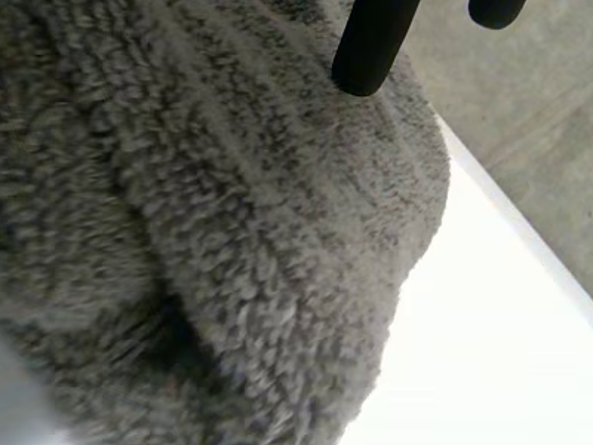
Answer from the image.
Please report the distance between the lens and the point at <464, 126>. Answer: 0.738 m
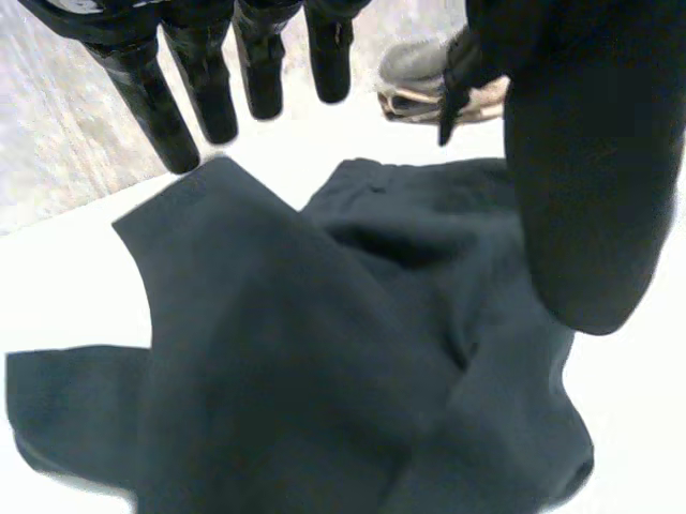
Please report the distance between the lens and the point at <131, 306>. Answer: 0.357 m
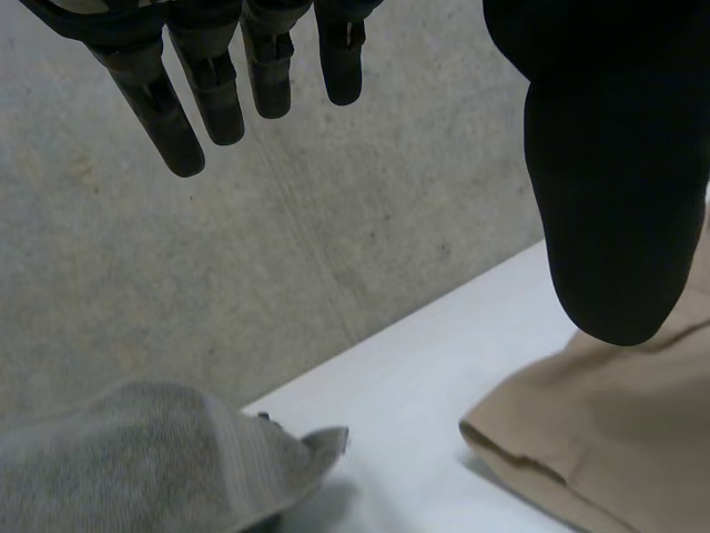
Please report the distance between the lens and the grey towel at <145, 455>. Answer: 0.288 m
